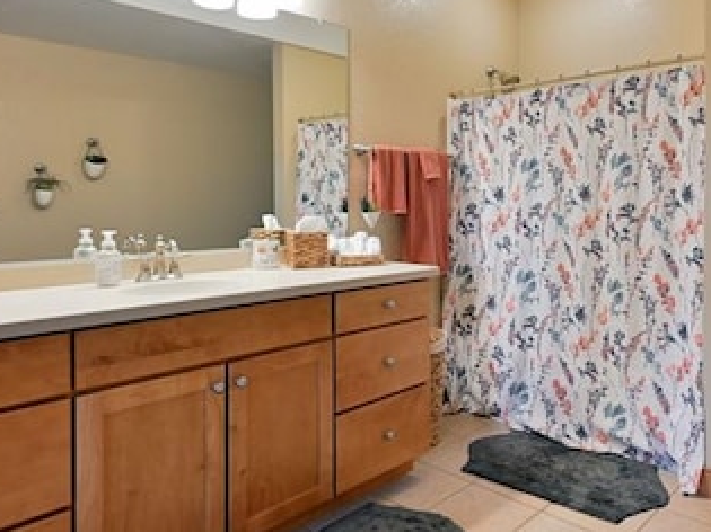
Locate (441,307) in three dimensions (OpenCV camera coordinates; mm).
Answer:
(479, 209, 3173)

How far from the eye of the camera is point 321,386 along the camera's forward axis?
6.63ft

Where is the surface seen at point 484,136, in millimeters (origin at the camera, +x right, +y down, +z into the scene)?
(674, -677, 2932)

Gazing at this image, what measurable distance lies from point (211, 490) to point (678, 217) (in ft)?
6.30

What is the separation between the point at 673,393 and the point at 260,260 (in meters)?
1.74

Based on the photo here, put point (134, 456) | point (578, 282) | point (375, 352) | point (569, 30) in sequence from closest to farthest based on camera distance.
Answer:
point (134, 456)
point (375, 352)
point (578, 282)
point (569, 30)

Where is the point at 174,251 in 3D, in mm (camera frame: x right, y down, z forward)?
(-619, -68, 2209)

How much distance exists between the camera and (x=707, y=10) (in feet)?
6.47

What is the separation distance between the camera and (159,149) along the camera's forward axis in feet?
7.16

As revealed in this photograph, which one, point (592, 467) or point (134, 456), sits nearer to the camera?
point (134, 456)

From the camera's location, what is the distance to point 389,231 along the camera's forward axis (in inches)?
115

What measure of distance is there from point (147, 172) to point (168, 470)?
3.30 feet

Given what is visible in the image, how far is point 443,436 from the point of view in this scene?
2.86 metres

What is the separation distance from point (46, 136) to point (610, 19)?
8.82ft

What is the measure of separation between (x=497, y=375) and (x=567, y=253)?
0.75m

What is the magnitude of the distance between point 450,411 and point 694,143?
180cm

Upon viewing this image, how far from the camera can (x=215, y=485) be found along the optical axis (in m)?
1.81

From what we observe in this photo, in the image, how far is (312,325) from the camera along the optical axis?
197cm

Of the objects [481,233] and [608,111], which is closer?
[608,111]

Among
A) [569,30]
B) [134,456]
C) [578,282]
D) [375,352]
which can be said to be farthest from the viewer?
[569,30]

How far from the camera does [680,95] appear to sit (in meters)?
2.16

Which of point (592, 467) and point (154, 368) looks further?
point (592, 467)

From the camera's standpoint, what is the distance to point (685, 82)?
6.99 feet
